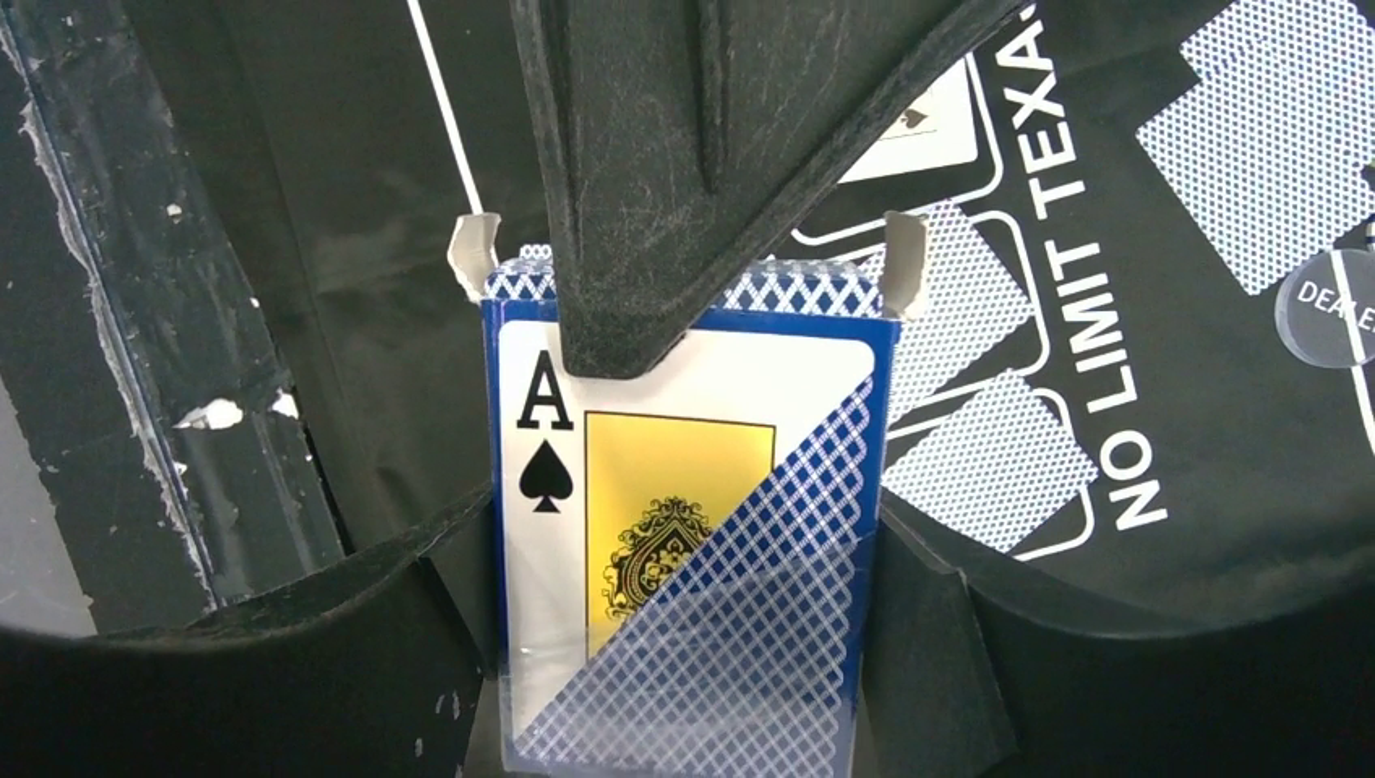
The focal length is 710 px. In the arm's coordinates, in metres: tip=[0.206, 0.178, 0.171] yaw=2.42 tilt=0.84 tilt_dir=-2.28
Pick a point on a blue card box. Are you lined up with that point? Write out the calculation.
Blue card box: at (681, 535)
Where the gripper would land if lowered straight down: (679, 485)
Gap right in the image ≈ 0.000 m
Gap up in the image ≈ -0.003 m
Image right, in the arm's axes = (cos(yaw), sin(yaw)) = (cos(2.42), sin(2.42)) = (-0.751, 0.661)
Image up, in the arm's axes = (-sin(yaw), cos(yaw)) = (-0.661, -0.751)
Move = gap right · image right + gap up · image up = 0.000 · (-0.751, 0.661) + (-0.003) · (-0.661, -0.751) = (0.002, 0.002) m
Goal = tip + move = (0.206, 0.178) + (0.002, 0.002) = (0.208, 0.180) m
Length of the move = √(0.002² + 0.002²) = 0.003 m
Lined up (within 0.02 m)? 0.003 < 0.02, so yes
